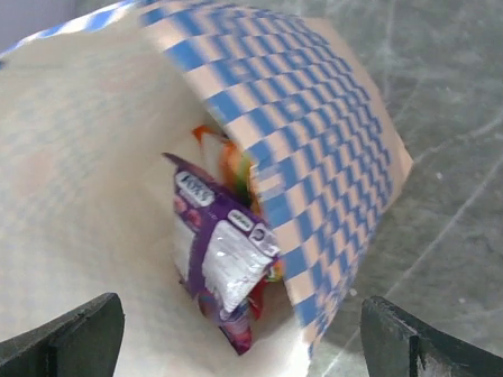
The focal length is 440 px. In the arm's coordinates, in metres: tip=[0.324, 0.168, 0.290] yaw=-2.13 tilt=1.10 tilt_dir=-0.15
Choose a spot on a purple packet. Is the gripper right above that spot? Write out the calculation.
Purple packet: pixel (223, 256)
Where the gripper would land: (456, 289)
Error right in the picture ≈ -0.152 m
Error up in the picture ≈ 0.025 m
Picture right, in the arm's axes = (cos(yaw), sin(yaw)) = (cos(-2.13), sin(-2.13)) = (-0.531, -0.848)
Picture up, in the arm's axes = (-sin(yaw), cos(yaw)) = (0.848, -0.531)
Move = error right · picture right + error up · picture up = -0.152 · (-0.531, -0.848) + 0.025 · (0.848, -0.531) = (0.102, 0.116) m
New position = tip + move = (0.324, 0.168) + (0.102, 0.116) = (0.426, 0.284) m
Length of the move = √(0.102² + 0.116²) = 0.154 m
Lined up (within 0.02 m)? 0.154 ≥ 0.02, so no
